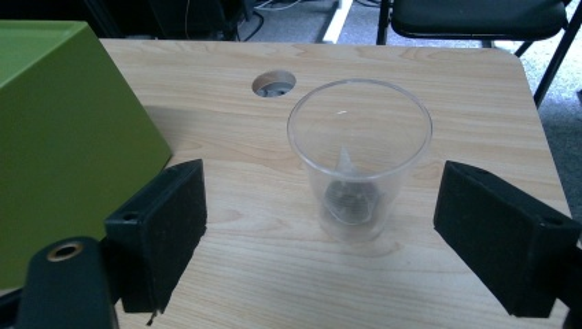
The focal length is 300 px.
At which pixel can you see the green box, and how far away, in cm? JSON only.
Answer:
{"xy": [67, 124], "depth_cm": 18.2}

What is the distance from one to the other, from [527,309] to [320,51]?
34.3cm

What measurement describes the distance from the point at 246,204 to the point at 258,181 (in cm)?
2.4

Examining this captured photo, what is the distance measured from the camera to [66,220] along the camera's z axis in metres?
0.19

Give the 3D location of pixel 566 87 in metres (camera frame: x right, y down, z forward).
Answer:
(1.033, -0.293, 1.107)

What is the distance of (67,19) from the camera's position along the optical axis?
1.27 meters

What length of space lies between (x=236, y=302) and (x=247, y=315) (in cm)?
1.2

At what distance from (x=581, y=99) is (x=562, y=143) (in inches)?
9.95

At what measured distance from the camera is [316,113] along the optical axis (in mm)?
170

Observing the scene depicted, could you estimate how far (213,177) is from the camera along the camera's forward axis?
10.26 inches

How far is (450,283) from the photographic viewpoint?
0.18 m

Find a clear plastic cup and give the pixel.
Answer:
(357,155)

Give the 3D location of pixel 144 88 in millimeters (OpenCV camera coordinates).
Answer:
(-178, -94, 364)

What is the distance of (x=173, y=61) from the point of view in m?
0.40

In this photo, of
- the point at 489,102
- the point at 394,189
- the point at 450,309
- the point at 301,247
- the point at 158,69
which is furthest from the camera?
the point at 158,69

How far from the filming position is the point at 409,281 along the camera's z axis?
0.19 m

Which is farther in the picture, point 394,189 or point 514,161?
point 514,161

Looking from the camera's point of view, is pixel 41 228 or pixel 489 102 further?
pixel 489 102

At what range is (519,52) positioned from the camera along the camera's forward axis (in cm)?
94.0
